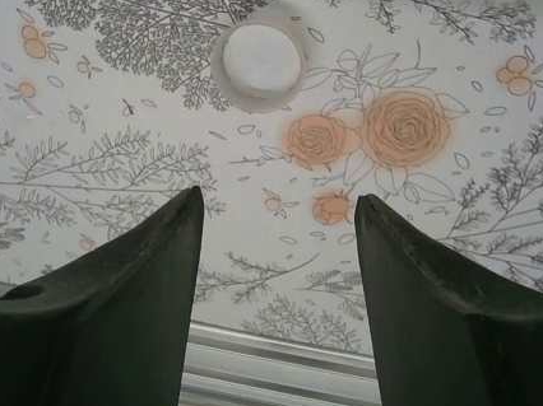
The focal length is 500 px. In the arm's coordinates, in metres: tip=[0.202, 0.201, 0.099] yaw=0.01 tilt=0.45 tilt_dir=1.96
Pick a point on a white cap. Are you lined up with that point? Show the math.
White cap: pixel (263, 61)
Where the gripper would land: (316, 94)
Offset right in the image ≈ -0.024 m
Offset up in the image ≈ 0.015 m
Image right, in the arm's axes = (cos(yaw), sin(yaw)) = (cos(0.01), sin(0.01)) = (1.000, 0.010)
Image up, in the arm's axes = (-sin(yaw), cos(yaw)) = (-0.010, 1.000)
Move = offset right · image right + offset up · image up = -0.024 · (1.000, 0.010) + 0.015 · (-0.010, 1.000) = (-0.024, 0.015) m
Target = tip + move = (0.202, 0.201) + (-0.024, 0.015) = (0.178, 0.216) m
Length of the move = √((-0.024)² + 0.015²) = 0.028 m
Lined up (within 0.02 m)? 0.028 ≥ 0.02, so no
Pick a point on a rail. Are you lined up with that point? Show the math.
Rail: pixel (282, 369)
Where the gripper would land: (316, 94)
Offset right in the image ≈ -0.017 m
Offset up in the image ≈ -0.188 m
Image right, in the arm's axes = (cos(yaw), sin(yaw)) = (cos(0.01), sin(0.01)) = (1.000, 0.010)
Image up, in the arm's axes = (-sin(yaw), cos(yaw)) = (-0.010, 1.000)
Move = offset right · image right + offset up · image up = -0.017 · (1.000, 0.010) + (-0.188) · (-0.010, 1.000) = (-0.015, -0.188) m
Target = tip + move = (0.202, 0.201) + (-0.015, -0.188) = (0.187, 0.013) m
Length of the move = √((-0.015)² + (-0.188)²) = 0.189 m
Lined up (within 0.02 m)? 0.189 ≥ 0.02, so no
